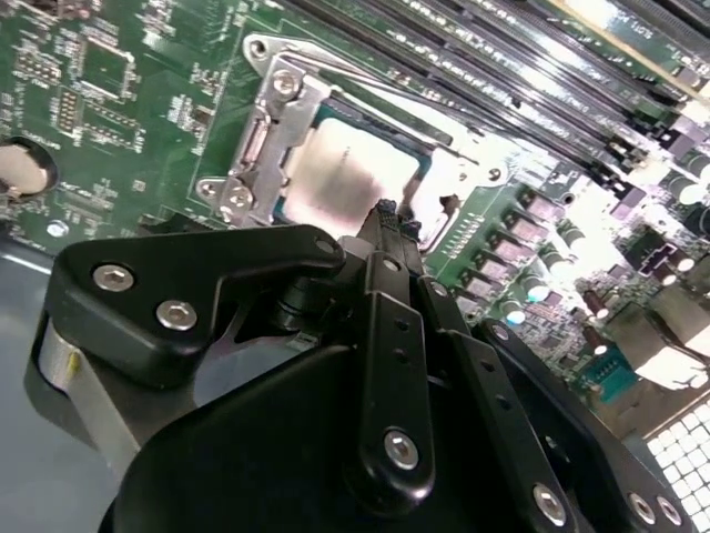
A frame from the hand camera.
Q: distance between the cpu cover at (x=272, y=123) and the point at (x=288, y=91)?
1.3cm
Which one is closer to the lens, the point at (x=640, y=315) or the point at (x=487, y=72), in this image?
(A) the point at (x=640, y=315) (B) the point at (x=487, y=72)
B
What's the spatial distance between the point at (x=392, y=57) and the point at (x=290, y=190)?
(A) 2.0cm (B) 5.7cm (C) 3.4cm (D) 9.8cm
B
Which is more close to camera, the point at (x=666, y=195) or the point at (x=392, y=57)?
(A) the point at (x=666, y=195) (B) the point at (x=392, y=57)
B
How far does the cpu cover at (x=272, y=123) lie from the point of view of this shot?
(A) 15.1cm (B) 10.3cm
A
